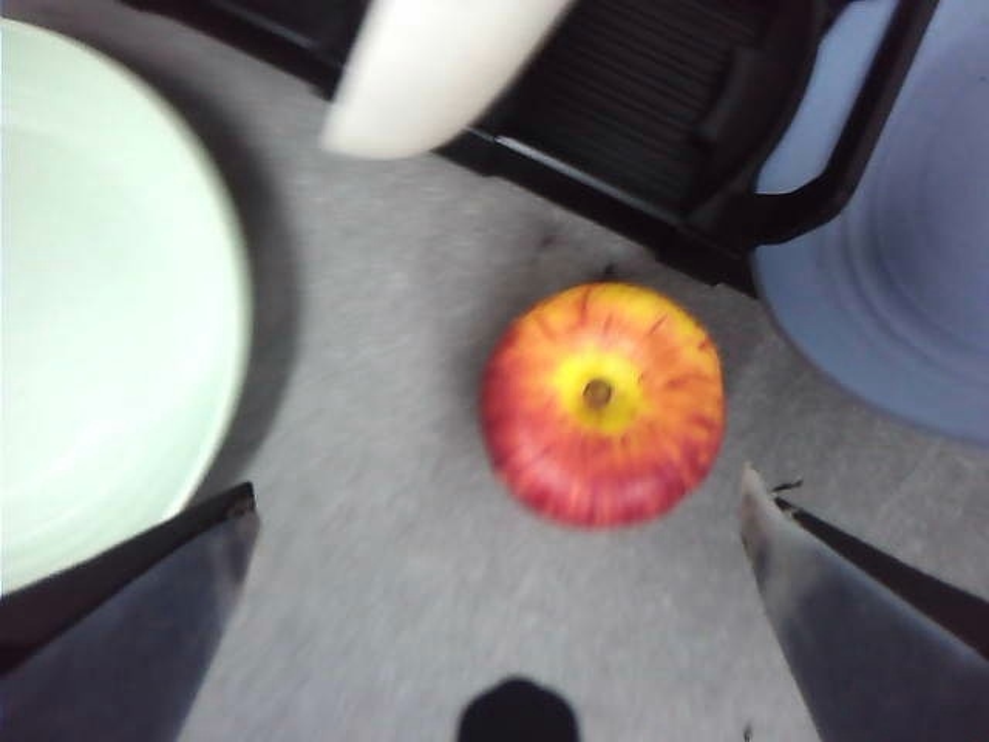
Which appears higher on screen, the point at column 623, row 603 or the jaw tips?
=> The jaw tips
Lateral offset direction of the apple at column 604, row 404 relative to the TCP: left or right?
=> right
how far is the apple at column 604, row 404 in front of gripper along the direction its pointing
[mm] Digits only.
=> 54
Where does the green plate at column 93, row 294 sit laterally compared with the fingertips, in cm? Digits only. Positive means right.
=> -14.0
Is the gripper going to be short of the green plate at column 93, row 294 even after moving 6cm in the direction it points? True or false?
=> True
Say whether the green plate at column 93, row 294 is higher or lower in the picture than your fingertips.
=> Higher
